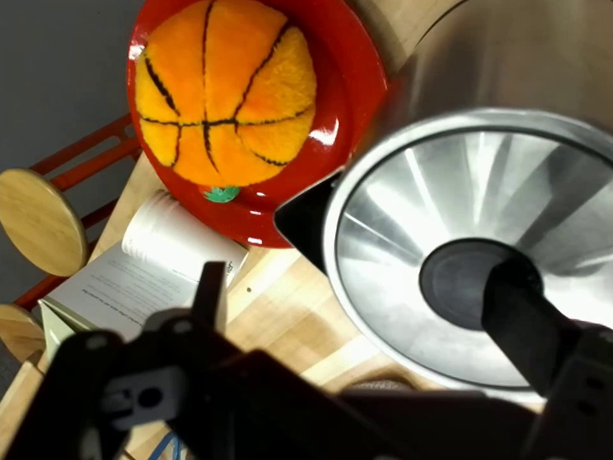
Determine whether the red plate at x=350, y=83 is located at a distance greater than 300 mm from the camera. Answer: yes
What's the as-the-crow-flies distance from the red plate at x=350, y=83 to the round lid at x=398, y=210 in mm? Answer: 215
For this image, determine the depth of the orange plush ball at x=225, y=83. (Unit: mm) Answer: 313
